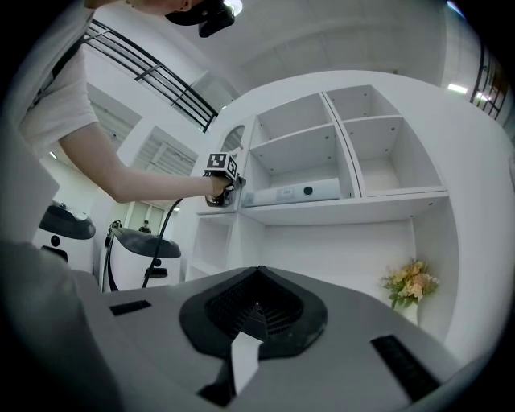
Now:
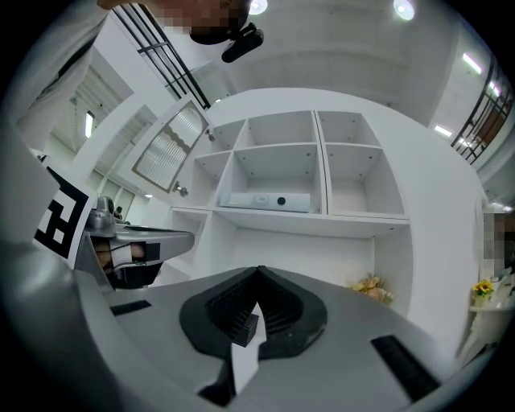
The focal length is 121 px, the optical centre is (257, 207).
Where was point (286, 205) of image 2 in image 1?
[314, 194]
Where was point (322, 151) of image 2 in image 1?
[341, 131]
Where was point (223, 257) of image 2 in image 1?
[255, 257]
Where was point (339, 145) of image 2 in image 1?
[357, 121]
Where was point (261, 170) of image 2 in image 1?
[280, 164]
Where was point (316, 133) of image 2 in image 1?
[330, 113]
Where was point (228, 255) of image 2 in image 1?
[260, 255]
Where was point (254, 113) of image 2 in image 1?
[262, 109]
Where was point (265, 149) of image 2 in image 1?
[280, 141]
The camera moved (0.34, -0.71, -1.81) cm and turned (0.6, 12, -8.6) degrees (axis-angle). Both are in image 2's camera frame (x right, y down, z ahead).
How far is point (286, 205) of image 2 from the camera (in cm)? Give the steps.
In image 1: (314, 194)
Lens distortion: small
With the camera's turn undone = (314, 194) rotated by (-0.6, -12, 8.6) degrees = (287, 202)
Parallax in y = 202 - 205 = -3 px, too small to triangulate
Depth ~ 36.2 cm
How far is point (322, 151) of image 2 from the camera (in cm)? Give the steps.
In image 1: (341, 131)
Lens distortion: too large to triangulate
Depth ~ 41.4 cm
